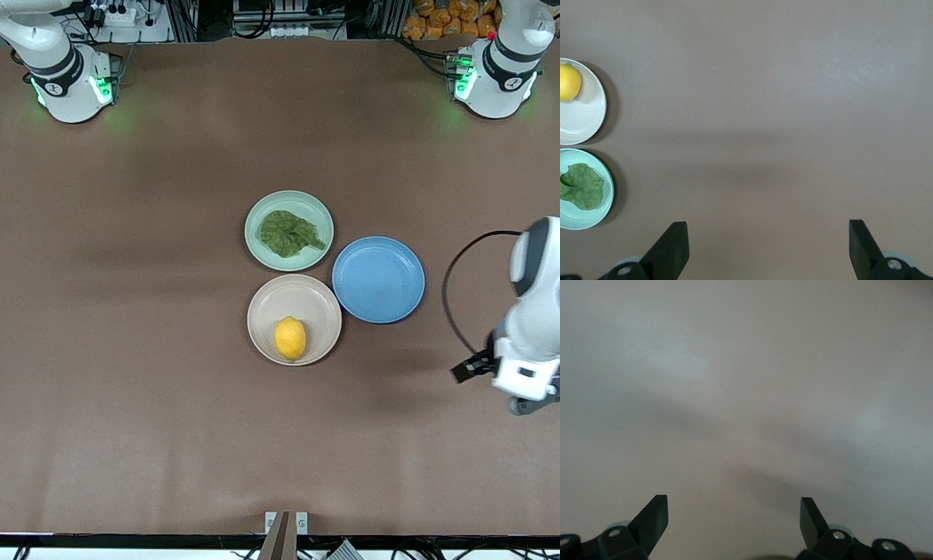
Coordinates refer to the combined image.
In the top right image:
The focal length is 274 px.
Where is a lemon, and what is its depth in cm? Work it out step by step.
Position in the image: (568, 82)
Edge pixels: (570, 66), (570, 99)
Size in the image = 99 − 66 = 33 px
Physical size ≈ 7.5 cm
Depth = focal length × physical size / size in the image = 274 × 7.5 / 33 = 62.3 cm
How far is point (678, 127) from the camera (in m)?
0.631
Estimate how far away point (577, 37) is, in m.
0.624
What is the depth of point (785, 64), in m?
0.603
